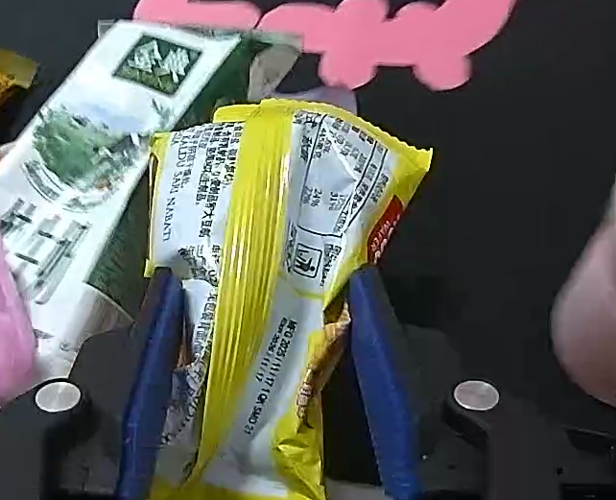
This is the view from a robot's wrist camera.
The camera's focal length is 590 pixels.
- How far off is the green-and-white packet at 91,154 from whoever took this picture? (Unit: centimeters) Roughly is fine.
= 16
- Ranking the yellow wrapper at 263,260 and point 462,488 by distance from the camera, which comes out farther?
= yellow wrapper at 263,260
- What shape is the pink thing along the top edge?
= It is a wavy, irregular shape with rounded bumps.
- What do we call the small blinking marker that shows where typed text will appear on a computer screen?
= The cursor.
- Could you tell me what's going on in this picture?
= A gripper with two blue fingers is around a yellow and white snack packet, with a green and white package behind it and pink shapes on a dark surface.
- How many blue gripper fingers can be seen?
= Two blue fingers.
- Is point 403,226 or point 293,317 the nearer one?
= point 293,317
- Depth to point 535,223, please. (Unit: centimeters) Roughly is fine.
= 20
